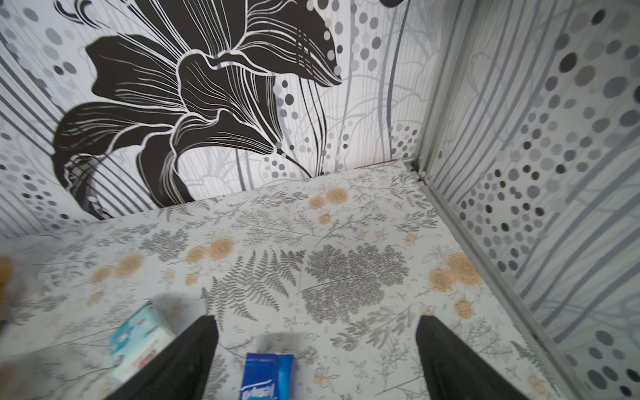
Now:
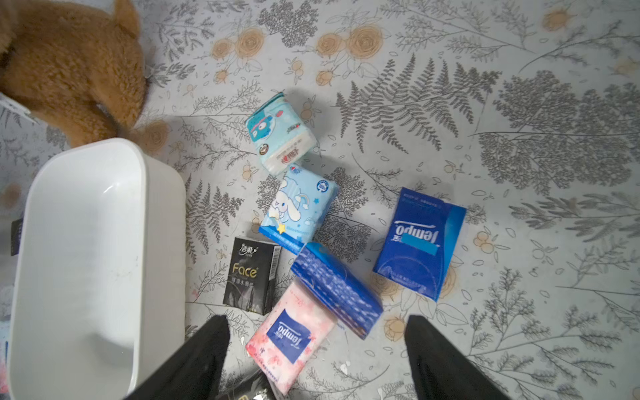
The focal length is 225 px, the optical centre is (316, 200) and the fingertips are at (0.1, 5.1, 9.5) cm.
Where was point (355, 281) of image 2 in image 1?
out of view
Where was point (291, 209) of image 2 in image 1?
out of view
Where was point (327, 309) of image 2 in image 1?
out of view
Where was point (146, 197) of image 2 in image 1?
out of view
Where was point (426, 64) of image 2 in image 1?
[262, 254]
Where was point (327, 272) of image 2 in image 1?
out of view
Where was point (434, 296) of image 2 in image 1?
out of view
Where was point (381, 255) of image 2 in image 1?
out of view
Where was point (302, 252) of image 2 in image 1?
out of view
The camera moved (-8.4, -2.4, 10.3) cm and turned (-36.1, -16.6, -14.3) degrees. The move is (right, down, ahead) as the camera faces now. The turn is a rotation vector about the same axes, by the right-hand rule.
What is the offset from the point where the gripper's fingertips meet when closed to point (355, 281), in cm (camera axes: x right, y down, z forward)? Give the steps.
Match in image 1: out of view, so can't triangulate
Depth by eye ≈ 17.4 cm
Right of the camera ≈ 3.0 cm
Down from the camera ≈ 5.9 cm
Offset = (right, down, depth) − fingertips = (3.0, 5.9, 17.4) − (0.1, 5.1, 9.5) = (2.9, 0.8, 7.9) cm
Between the fingers? no
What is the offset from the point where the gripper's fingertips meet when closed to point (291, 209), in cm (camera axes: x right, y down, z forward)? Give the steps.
Match in image 1: out of view, so can't triangulate
Depth by eye ≈ 21.1 cm
Right of the camera = (x − centre x) × depth ÷ focal length = (291 − 316) × 21.1 ÷ 225 = -2.3 cm
Down from the camera = (y − centre y) × depth ÷ focal length = (209 − 200) × 21.1 ÷ 225 = 0.8 cm
Offset = (right, down, depth) − fingertips = (-2.3, 0.8, 21.1) − (0.1, 5.1, 9.5) = (-2.4, -4.3, 11.6) cm
Between the fingers? no
